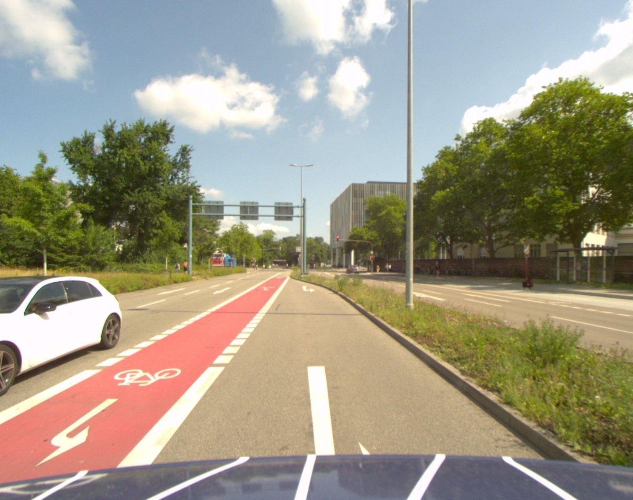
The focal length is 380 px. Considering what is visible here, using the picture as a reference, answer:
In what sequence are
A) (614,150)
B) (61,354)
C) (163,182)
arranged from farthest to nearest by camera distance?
(163,182) → (614,150) → (61,354)

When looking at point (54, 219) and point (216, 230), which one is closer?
point (54, 219)

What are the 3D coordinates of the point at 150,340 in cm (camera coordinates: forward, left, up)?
(864, 382, -209)

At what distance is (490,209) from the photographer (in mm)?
36626

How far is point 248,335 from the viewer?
8950 mm

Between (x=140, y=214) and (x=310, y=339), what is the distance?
1633 inches

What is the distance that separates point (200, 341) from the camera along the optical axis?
8.43 meters

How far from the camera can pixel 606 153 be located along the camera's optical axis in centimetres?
2635

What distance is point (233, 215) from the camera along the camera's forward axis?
36014 millimetres

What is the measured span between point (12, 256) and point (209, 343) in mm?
34923

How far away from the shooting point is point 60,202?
1524 centimetres

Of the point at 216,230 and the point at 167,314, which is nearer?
the point at 167,314

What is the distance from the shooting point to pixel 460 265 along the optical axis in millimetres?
49735

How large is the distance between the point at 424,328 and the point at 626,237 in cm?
6365

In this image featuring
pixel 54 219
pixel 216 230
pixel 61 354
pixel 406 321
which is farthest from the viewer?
pixel 216 230

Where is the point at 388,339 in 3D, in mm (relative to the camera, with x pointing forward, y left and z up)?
(8138, -1543, -1935)

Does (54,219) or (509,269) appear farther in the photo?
(509,269)

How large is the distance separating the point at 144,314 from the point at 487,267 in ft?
135

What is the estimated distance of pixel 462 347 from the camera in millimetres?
6083

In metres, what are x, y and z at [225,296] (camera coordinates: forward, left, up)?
(19.75, 4.75, -2.45)

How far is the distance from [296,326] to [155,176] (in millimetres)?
38162

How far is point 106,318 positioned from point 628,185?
3761cm

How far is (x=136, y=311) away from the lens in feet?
45.7
